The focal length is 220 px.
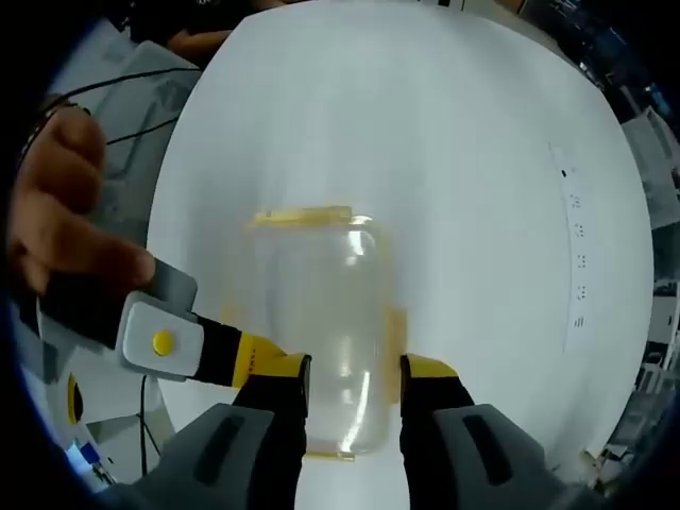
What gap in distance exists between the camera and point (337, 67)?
218 mm

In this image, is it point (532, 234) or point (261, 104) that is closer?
point (532, 234)

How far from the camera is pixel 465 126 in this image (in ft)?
0.663

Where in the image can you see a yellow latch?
(303, 217)

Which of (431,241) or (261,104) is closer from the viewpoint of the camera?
(431,241)

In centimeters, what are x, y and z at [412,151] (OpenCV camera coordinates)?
(6.5, -10.8, 20.3)

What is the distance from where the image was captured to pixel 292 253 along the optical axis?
203 millimetres

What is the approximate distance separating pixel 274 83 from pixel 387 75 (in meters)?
0.149

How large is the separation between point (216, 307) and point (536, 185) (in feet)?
1.296

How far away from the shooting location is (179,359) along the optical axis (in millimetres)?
54

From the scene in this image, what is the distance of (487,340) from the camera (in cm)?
18.6

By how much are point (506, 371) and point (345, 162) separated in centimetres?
28.4

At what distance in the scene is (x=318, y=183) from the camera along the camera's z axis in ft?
0.677

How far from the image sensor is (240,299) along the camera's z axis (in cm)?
20.3

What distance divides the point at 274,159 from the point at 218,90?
7.82 inches

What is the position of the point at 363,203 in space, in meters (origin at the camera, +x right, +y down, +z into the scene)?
(0.014, -0.050, 0.202)

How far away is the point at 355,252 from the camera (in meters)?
0.200
